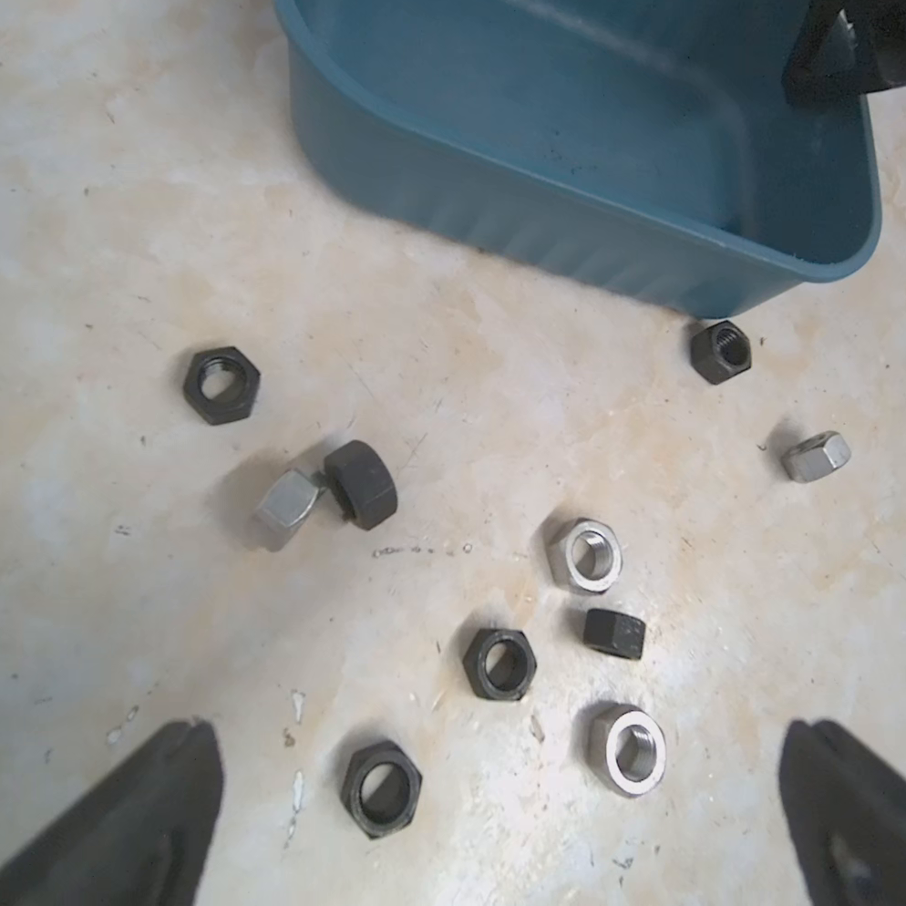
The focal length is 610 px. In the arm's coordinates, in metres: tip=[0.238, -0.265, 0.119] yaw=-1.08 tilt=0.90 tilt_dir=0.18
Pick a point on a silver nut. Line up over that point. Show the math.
Silver nut: at (624, 748)
Going straight down, the gripper lands at: (357, 690)
Gap right in the image ≈ 0.091 m
Gap up in the image ≈ -0.019 m
Image right, in the arm's axes = (cos(yaw), sin(yaw)) = (cos(-1.08), sin(-1.08)) = (0.471, -0.882)
Image up, in the arm's axes = (-sin(yaw), cos(yaw)) = (0.882, 0.471)
Move = gap right * image right + gap up * image up = 0.091 * (0.471, -0.882) + (-0.019) * (0.882, 0.471) = (0.026, -0.089) m
Target = tip + move = (0.238, -0.265) + (0.026, -0.089) = (0.264, -0.354) m
Length of the move = sqrt(0.026^2 + (-0.089)^2) = 0.093 m
Already lined up (within 0.02 m)? 0.093 >= 0.02, so no
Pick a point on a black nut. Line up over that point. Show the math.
Black nut: at (380, 774)
Going straight down, the gripper lands at: (357, 690)
Gap right in the image ≈ 0.008 m
Gap up in the image ≈ -0.021 m
Image right, in the arm's axes = (cos(yaw), sin(yaw)) = (cos(-1.08), sin(-1.08)) = (0.471, -0.882)
Image up, in the arm's axes = (-sin(yaw), cos(yaw)) = (0.882, 0.471)
Move = gap right * image right + gap up * image up = 0.008 * (0.471, -0.882) + (-0.021) * (0.882, 0.471) = (-0.015, -0.017) m
Target = tip + move = (0.238, -0.265) + (-0.015, -0.017) = (0.223, -0.282) m
Length of the move = sqrt((-0.015)^2 + (-0.017)^2) = 0.023 m
Already lined up (within 0.02 m)? 0.023 >= 0.02, so no
